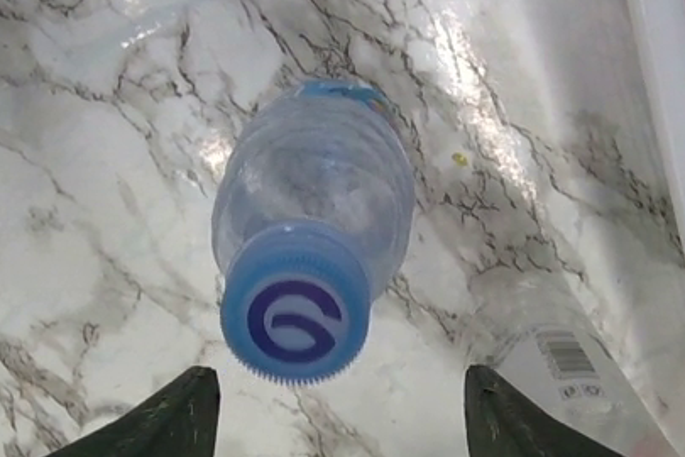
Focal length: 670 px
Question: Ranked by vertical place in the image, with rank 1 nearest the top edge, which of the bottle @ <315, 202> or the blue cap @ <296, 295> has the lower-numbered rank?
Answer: the bottle

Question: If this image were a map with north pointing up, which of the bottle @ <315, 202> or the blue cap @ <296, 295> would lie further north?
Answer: the bottle

